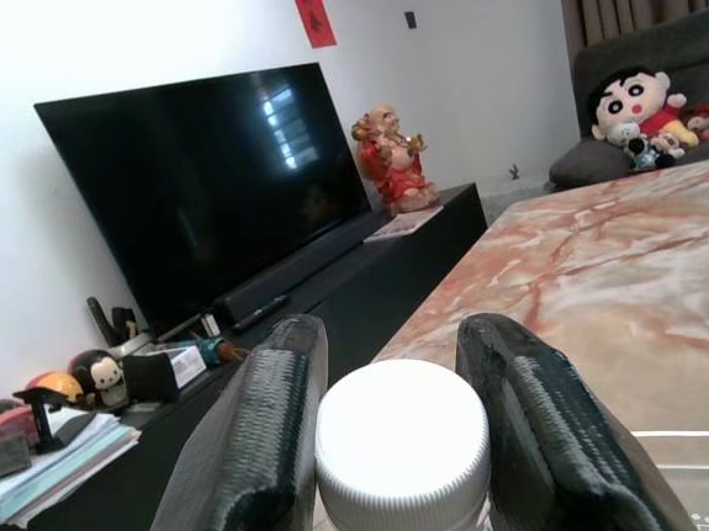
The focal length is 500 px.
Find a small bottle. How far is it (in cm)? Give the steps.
Location: (403, 431)
Edge pixels: (320, 490), (489, 470)
Apparent size = √((489 − 320)² + (490 − 470)²) = 170 px
Actual size ≈ 2.5 cm
Depth = focal length × actual size / apparent size = 500 × 2.5 / 170 = 7.4 cm
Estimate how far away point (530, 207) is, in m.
0.794
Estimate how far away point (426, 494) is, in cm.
6.7
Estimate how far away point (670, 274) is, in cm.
43.3
